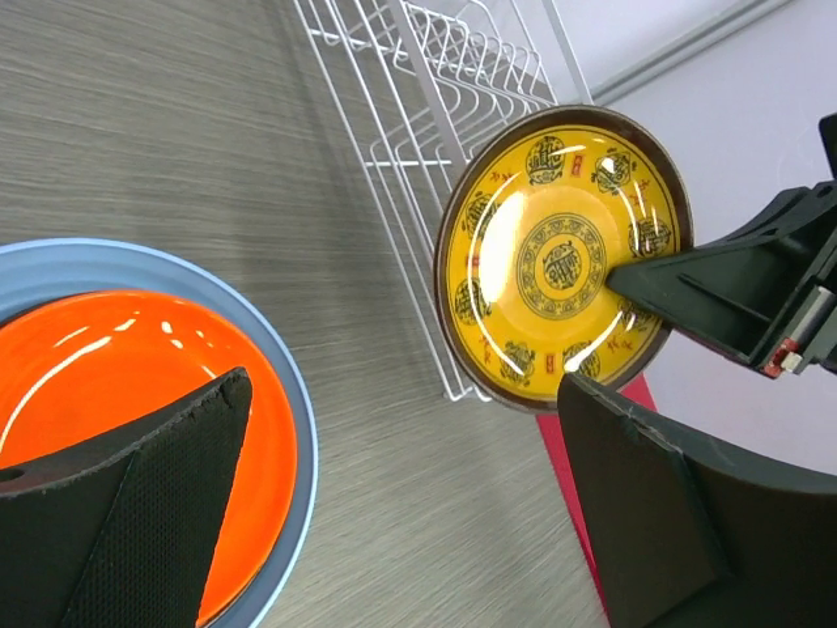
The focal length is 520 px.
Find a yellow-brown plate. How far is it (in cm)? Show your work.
Location: (573, 195)
Edge pixels: (521, 409), (599, 107)
Apparent size = sqrt((599 - 521)**2 + (409 - 107)**2) = 312 px
Real size ~ 14.7 cm
Depth = focal length * real size / apparent size = 520 * 14.7 / 312 = 24.5 cm
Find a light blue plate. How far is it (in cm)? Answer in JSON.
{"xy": [42, 271], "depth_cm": 21.9}
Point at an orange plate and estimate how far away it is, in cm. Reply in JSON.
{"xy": [100, 356], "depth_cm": 22.8}
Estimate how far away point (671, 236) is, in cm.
27.0
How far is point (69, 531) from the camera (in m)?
0.069
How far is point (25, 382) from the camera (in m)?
0.204
